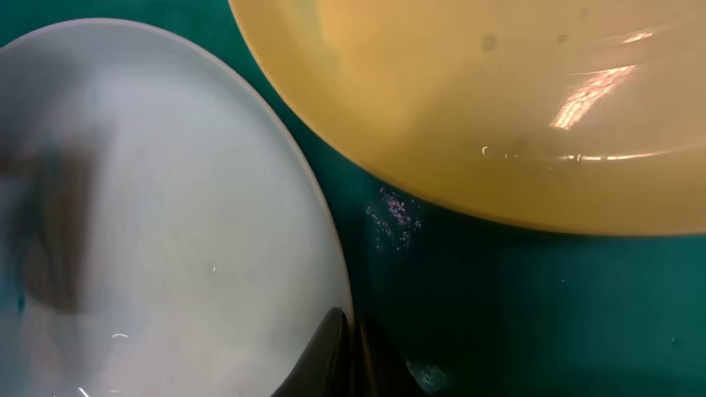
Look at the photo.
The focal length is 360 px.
[request] Depth of point (x=319, y=199) from the viewer?
[reply] around 10.5 centimetres
[request] Where along the depth axis is point (x=275, y=244), counting from the camera?
[reply] around 11.1 centimetres
[request] From where this photo was taken, how far away is point (x=423, y=103)?
[reply] around 9.7 centimetres
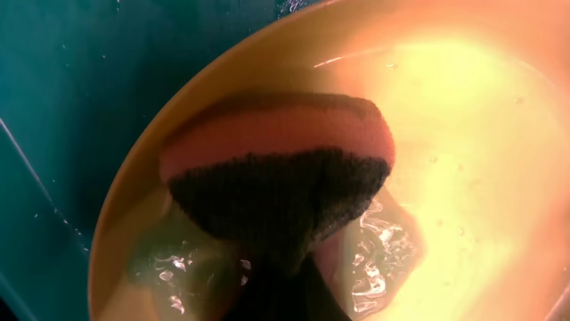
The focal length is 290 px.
[request] Depth of point (x=356, y=24) from the viewer?
[reply] around 7.2 centimetres
[request] Where along the depth axis is point (x=98, y=178), counting from the camera?
[reply] around 8.9 centimetres
[request] From where this photo was taken, how far away is point (x=549, y=242)?
[reply] around 10.5 centimetres
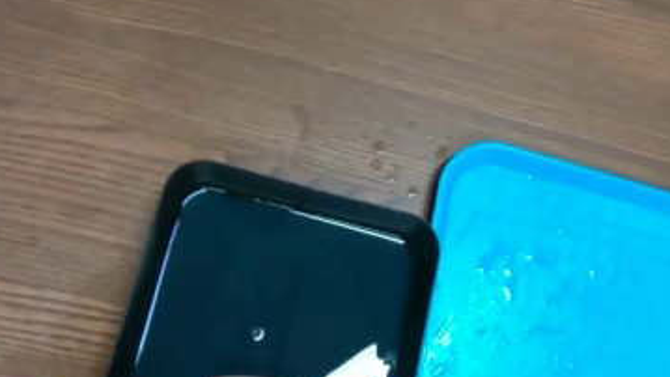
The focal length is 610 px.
[request] Depth of point (x=484, y=318) from the viewer?
[reply] around 43.9 centimetres
[request] Where along the depth axis is point (x=243, y=226), counting from the camera?
[reply] around 43.3 centimetres
[request] From where this photo was taken, how far away is point (x=103, y=215)?
[reply] around 42.8 centimetres
